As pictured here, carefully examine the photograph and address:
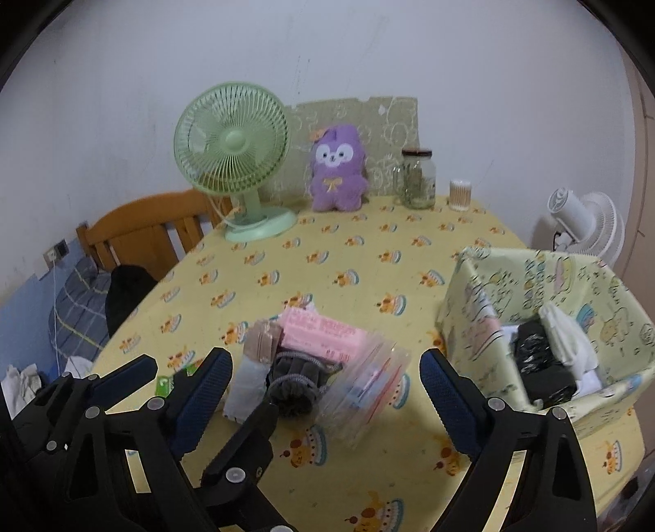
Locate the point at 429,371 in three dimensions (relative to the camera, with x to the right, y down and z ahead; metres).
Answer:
(0.047, 0.041, 0.102)

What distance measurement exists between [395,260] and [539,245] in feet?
2.316

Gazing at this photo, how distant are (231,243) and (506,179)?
2.499 ft

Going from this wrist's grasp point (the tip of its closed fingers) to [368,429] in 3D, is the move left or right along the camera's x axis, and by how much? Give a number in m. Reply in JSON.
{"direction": "right", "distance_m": 0.032}

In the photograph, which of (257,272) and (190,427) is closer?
(190,427)

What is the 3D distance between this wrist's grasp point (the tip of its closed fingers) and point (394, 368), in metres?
0.098

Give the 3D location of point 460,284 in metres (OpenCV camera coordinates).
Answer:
(0.105, 0.002, 0.177)

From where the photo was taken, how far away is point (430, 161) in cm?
48.5

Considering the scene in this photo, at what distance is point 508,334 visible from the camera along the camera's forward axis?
203 mm

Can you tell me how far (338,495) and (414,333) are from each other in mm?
174

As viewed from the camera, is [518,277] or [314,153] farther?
[314,153]

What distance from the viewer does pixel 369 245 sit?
420 mm

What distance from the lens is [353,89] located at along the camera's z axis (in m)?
0.495

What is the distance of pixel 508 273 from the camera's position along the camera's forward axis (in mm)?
181

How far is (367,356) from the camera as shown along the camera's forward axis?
0.671 ft

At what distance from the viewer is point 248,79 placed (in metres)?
0.488

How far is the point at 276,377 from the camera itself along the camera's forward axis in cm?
18.8

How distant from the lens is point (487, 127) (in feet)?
1.590

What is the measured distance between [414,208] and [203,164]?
1.497 ft

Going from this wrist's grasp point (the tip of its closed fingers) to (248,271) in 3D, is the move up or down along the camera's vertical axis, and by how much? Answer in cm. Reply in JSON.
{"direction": "up", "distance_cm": 5.4}

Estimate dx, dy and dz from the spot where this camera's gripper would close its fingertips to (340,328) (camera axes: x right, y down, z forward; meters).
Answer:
(0.013, 0.006, 0.099)

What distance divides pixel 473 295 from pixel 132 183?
3.377 feet

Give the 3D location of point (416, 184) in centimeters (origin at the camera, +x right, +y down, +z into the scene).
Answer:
(20.5, -21.9, 51.1)

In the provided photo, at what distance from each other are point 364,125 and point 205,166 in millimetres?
407

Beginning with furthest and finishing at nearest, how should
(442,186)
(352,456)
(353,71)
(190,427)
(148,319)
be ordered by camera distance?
1. (442,186)
2. (353,71)
3. (148,319)
4. (352,456)
5. (190,427)

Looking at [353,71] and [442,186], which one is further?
[442,186]

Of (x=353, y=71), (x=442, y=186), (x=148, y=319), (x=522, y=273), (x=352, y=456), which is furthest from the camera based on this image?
(x=442, y=186)
